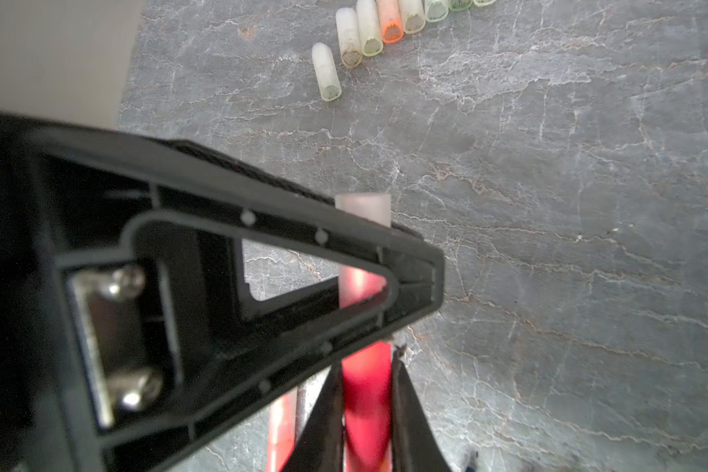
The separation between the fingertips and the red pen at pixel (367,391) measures 18 millimeters.
